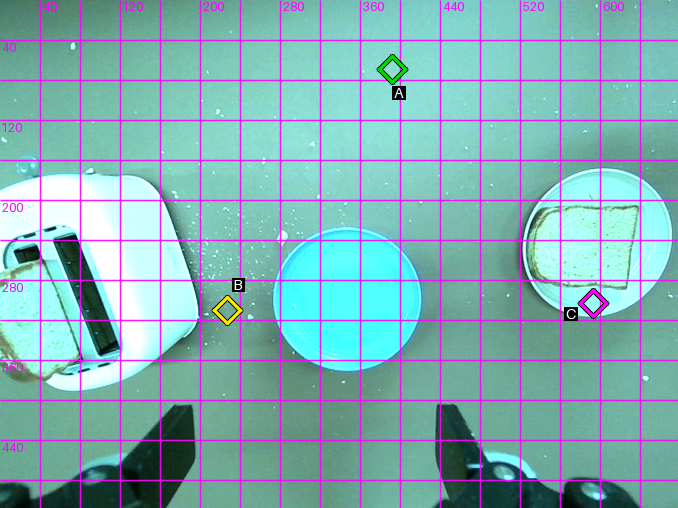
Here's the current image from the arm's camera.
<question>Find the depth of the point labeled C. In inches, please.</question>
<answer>22.0</answer>
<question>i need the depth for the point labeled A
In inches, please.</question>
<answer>20.8</answer>
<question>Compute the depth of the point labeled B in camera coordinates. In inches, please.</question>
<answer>22.7</answer>
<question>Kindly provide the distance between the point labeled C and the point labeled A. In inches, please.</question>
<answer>16.4</answer>
